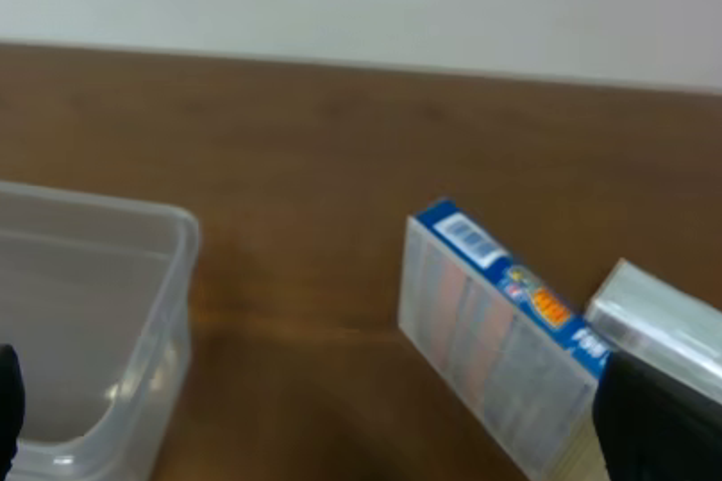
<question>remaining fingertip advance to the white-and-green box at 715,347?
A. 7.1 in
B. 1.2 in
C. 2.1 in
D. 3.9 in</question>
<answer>A</answer>
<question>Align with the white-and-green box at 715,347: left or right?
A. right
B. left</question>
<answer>A</answer>
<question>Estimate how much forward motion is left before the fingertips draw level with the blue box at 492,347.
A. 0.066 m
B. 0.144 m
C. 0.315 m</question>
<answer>B</answer>
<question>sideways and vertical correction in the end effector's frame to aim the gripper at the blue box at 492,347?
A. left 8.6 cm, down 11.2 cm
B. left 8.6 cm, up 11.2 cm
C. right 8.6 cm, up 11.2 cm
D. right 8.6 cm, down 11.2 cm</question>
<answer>D</answer>
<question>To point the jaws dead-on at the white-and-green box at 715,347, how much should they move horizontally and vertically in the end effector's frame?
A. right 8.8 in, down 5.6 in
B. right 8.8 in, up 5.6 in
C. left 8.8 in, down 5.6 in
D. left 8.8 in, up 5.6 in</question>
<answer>A</answer>
